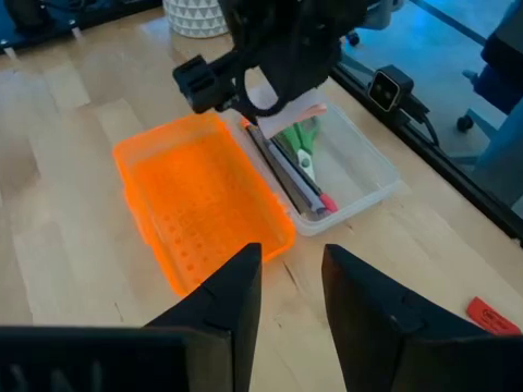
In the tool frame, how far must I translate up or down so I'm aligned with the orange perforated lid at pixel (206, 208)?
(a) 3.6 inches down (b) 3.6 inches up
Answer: a
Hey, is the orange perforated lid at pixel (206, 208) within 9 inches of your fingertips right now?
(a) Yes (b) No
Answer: b
